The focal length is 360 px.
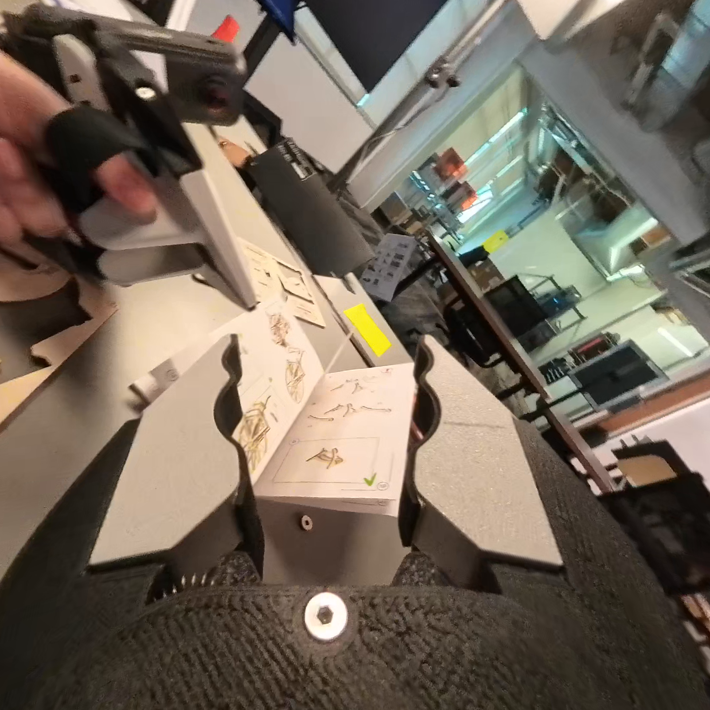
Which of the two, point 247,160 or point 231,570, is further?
point 247,160

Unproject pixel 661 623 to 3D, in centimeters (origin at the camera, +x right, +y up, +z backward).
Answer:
(4.4, -4.0, -5.5)

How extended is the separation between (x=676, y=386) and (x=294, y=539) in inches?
211.07

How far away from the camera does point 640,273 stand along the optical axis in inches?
210.09

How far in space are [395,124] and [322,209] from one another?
0.796ft

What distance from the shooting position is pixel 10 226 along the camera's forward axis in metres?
0.15

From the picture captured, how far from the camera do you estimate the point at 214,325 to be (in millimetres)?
265

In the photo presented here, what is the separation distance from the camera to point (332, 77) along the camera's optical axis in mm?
3663

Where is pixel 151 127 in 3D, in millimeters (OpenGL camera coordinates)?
(-92, 101, -157)

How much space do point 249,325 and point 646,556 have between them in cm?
211.2

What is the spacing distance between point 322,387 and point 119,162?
0.20 metres

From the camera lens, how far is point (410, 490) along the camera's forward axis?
0.242ft

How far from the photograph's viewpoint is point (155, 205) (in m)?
0.16

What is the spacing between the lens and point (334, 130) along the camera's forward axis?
4.29m

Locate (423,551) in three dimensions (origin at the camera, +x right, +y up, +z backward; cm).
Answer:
(1.3, -4.0, -7.2)

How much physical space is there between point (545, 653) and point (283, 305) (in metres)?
0.30

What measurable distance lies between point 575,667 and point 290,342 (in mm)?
273

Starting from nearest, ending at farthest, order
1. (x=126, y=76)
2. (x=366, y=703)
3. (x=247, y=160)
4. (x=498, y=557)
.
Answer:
1. (x=366, y=703)
2. (x=498, y=557)
3. (x=126, y=76)
4. (x=247, y=160)

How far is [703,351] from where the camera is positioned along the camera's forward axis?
5.16 meters

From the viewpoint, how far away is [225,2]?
7.807 feet

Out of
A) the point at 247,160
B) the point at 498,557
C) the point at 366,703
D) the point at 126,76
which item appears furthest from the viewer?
the point at 247,160

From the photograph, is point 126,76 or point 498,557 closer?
point 498,557

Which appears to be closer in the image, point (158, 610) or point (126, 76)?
point (158, 610)
